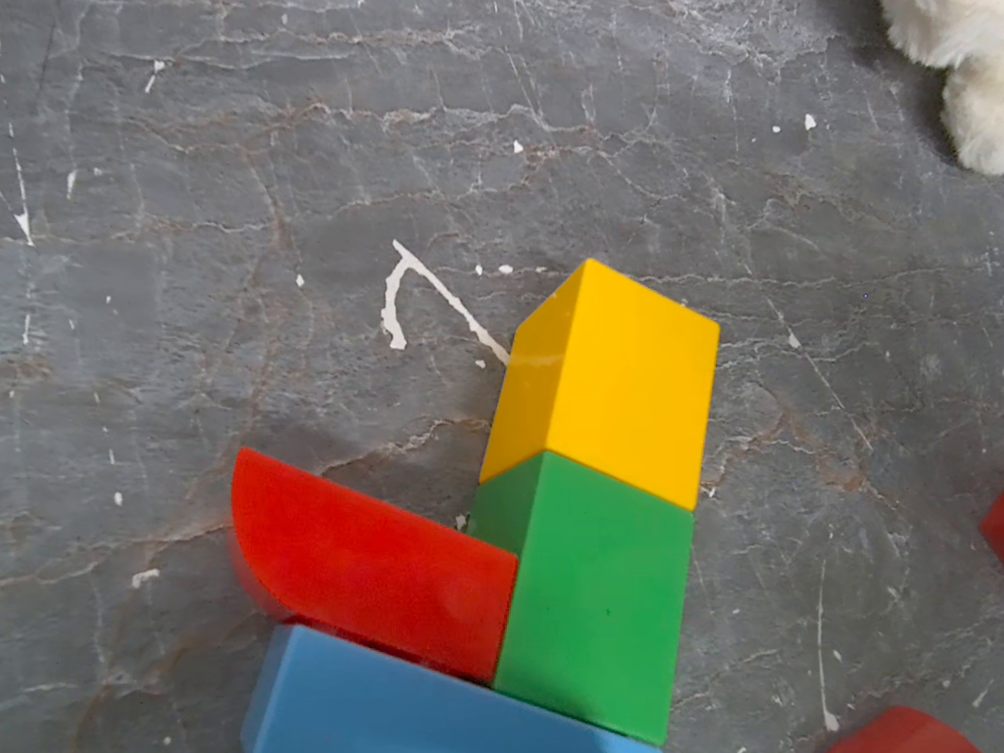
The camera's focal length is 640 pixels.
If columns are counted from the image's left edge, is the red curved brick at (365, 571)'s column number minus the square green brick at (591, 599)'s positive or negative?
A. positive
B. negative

B

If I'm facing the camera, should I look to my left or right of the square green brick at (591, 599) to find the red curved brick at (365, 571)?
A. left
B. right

B

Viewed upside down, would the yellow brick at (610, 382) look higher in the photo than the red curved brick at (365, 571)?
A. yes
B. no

B

